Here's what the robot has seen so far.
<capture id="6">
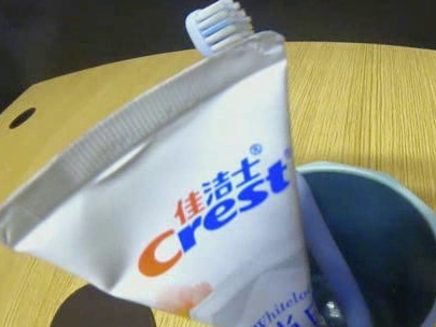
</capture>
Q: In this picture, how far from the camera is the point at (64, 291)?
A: 9.5 inches
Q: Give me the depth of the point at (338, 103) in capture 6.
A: 12.6 inches
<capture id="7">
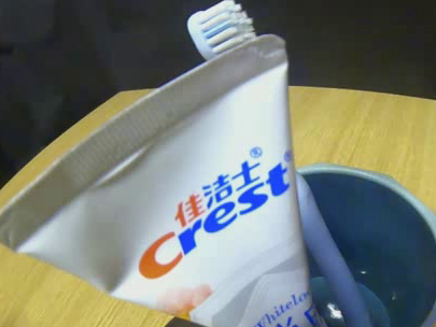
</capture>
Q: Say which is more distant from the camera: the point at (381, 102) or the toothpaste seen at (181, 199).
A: the point at (381, 102)
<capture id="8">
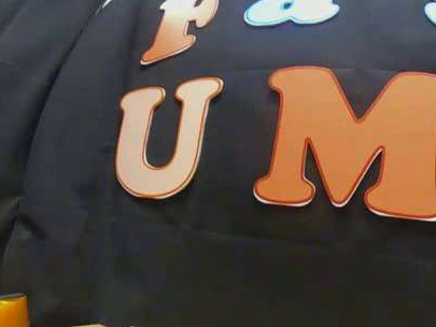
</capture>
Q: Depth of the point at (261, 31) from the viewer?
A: 29.1 inches
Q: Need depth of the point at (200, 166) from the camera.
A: 28.2 inches
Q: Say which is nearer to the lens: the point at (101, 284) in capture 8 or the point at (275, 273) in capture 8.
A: the point at (275, 273) in capture 8
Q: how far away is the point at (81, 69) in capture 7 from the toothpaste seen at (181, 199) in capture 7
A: 27.5 inches
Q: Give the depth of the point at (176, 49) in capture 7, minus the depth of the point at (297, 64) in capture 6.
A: 6.6 inches
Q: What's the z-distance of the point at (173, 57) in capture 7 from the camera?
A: 22.9 inches
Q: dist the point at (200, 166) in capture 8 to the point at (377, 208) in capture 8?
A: 14.2 inches
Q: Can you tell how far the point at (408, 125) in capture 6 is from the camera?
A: 10.8 inches
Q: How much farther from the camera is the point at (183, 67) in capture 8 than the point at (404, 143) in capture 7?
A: 19.9 inches
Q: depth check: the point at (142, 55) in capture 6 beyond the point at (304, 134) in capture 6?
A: yes
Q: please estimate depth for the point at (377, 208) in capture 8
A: 20.7 inches
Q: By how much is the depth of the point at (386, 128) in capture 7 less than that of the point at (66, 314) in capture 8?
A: 16.5 inches
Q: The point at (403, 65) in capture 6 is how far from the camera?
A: 14.0 inches
